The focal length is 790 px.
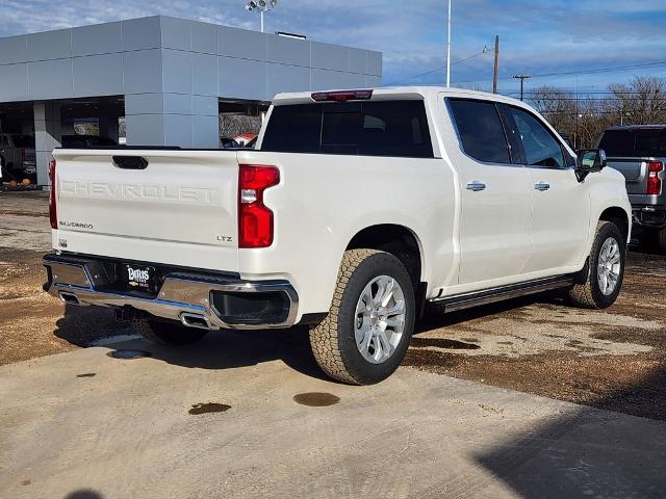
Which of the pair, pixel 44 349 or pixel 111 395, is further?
pixel 44 349

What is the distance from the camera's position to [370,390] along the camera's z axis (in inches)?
213

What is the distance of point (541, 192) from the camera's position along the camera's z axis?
273 inches

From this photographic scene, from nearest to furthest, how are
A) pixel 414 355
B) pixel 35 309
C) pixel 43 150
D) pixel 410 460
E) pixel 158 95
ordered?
pixel 410 460 < pixel 414 355 < pixel 35 309 < pixel 158 95 < pixel 43 150

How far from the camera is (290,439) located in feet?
14.8

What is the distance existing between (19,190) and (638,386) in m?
28.5

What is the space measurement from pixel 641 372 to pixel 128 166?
3934 mm

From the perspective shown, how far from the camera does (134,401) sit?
5191 millimetres

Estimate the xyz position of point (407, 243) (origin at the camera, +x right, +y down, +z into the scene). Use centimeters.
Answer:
(55, -4, 579)

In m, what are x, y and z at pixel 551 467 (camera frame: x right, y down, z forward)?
(1.13, 1.13, 4.09)

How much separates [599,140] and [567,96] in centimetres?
6204

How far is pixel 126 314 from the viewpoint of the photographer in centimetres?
531

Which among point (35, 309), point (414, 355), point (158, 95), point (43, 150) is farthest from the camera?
point (43, 150)

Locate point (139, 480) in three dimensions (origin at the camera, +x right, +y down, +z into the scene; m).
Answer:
(-0.97, 1.16, 3.96)

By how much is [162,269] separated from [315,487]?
1.83 meters

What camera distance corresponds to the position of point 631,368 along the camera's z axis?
5891 millimetres

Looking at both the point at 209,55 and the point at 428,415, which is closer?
the point at 428,415

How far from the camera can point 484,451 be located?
4.31m

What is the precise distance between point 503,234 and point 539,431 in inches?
88.9

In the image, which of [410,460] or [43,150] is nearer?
[410,460]

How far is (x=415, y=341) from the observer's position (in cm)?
676

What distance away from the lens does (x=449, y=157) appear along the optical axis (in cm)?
602

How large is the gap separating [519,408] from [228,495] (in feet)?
6.91
